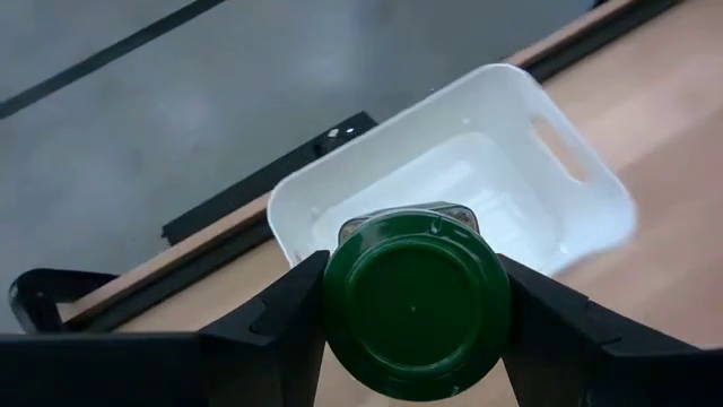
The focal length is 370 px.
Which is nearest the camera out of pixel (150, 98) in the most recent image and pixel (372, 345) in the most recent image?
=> pixel (372, 345) in the most recent image
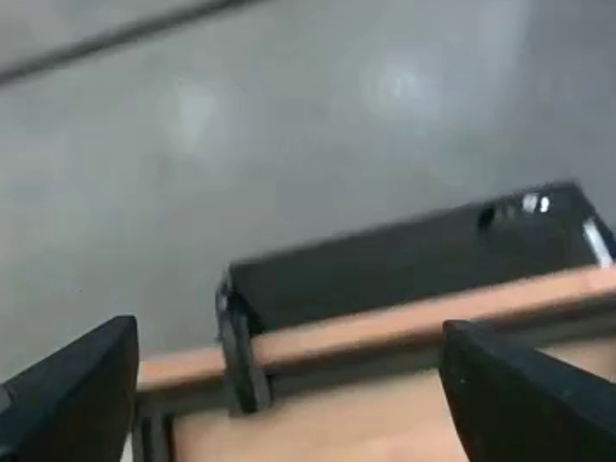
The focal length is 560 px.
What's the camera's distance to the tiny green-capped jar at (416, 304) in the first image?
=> approximately 8 centimeters
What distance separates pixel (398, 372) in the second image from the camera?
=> approximately 32 centimeters
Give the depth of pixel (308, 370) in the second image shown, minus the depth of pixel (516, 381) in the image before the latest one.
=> 24 centimeters
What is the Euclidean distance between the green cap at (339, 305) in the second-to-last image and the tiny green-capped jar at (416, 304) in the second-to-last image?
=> approximately 2 centimeters
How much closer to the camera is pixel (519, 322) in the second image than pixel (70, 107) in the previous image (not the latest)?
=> 103 centimeters
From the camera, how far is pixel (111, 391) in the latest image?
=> approximately 8 centimeters
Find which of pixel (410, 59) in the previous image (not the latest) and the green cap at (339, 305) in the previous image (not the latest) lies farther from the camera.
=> pixel (410, 59) in the previous image (not the latest)
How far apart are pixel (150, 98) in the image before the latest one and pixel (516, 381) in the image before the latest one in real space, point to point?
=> approximately 157 centimeters
